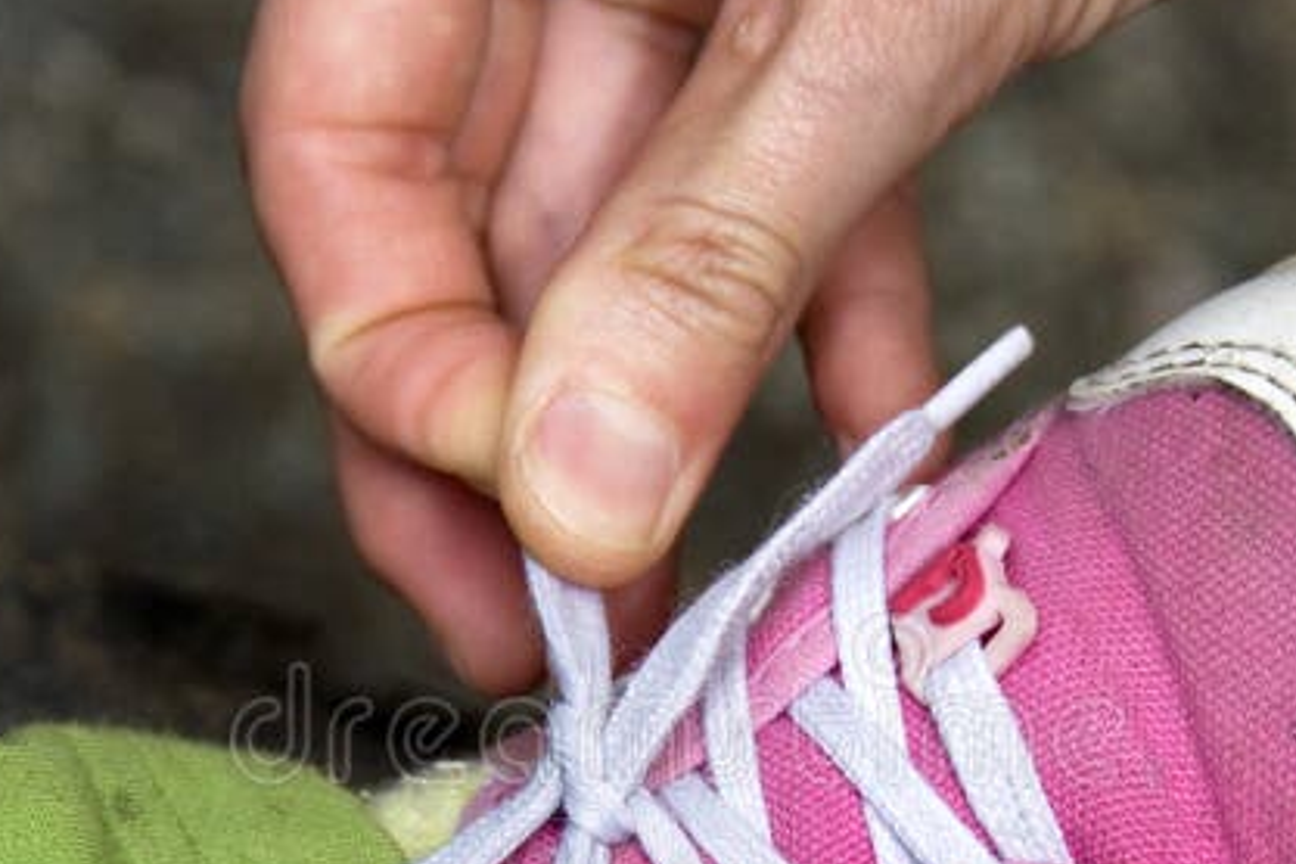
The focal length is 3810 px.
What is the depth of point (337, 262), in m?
0.335
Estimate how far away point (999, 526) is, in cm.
31.2
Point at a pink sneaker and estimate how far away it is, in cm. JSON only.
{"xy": [1139, 775], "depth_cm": 30.1}
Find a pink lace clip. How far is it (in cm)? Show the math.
Position in the image: (961, 610)
Edge pixels: (899, 669), (1008, 551)
Size in the image = √((1008 - 899)² + (669 - 551)²) = 161 px
Physical size ≈ 1.3 cm
Depth = focal length · physical size / size in the image = 3810 · 1.3 / 161 = 30.8 cm
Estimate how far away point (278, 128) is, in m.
0.341
